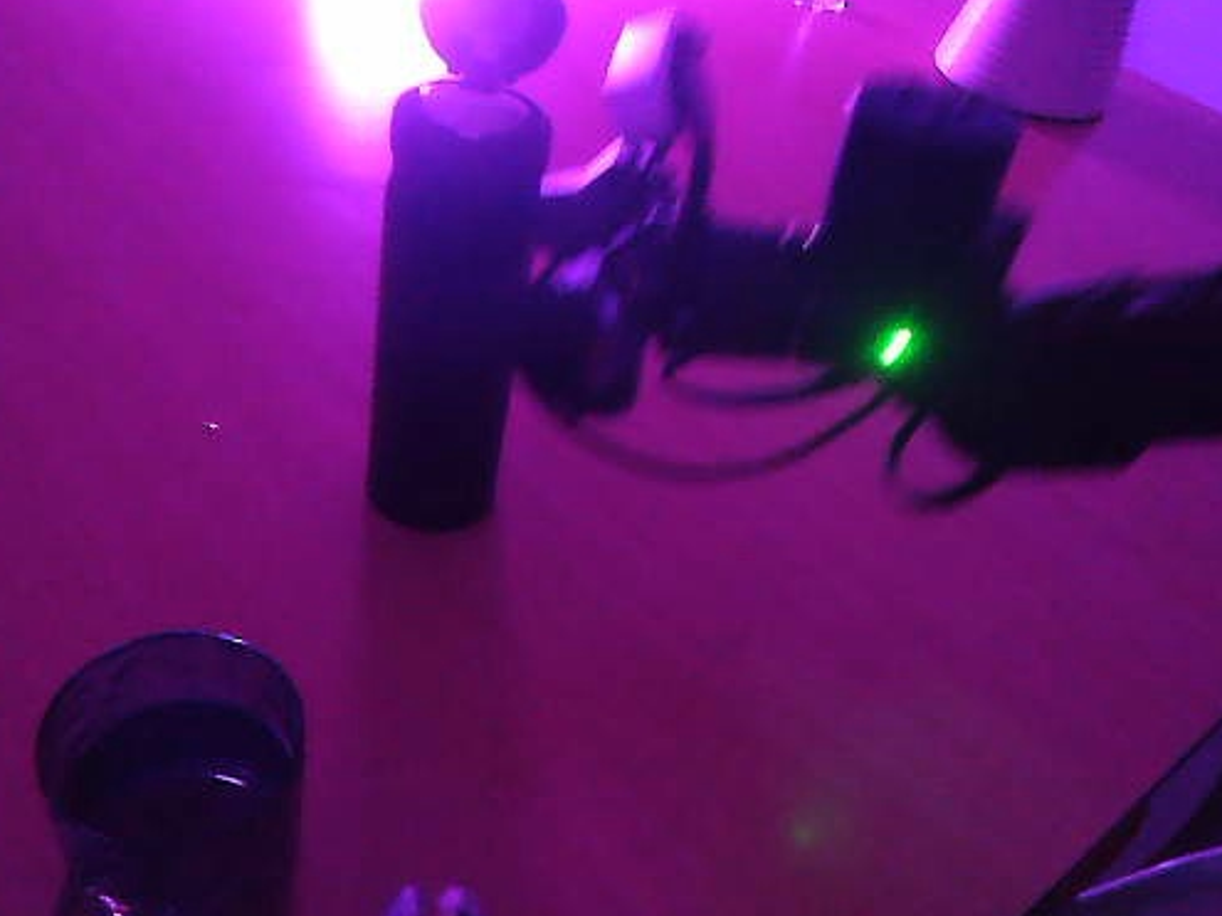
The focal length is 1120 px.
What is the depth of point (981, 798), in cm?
48.4
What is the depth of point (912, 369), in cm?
45.7
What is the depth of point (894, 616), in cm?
55.7
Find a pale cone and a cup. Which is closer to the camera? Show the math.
Pale cone: pixel (1050, 1), depth ≈ 99.4 cm
Cup: pixel (176, 791), depth ≈ 40.4 cm
Comparison: 40.4 < 99.4
Answer: cup
